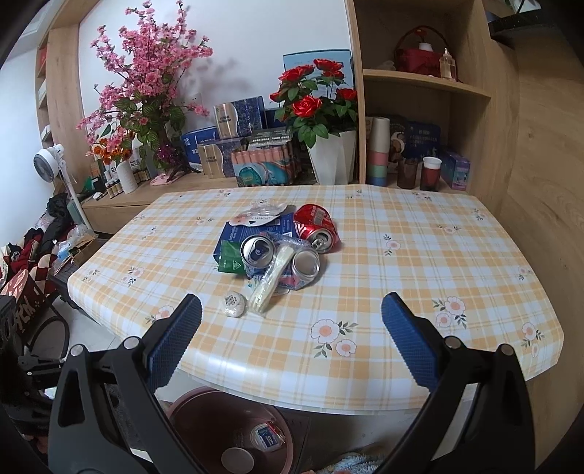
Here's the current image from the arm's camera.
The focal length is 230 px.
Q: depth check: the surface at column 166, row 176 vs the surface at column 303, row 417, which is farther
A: surface at column 166, row 176
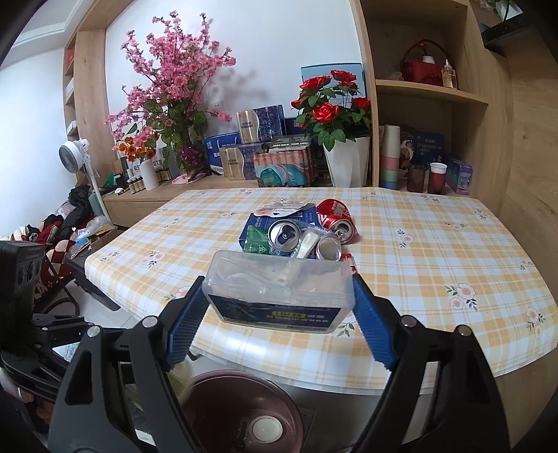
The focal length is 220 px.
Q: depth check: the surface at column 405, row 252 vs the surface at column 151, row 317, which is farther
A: surface at column 405, row 252
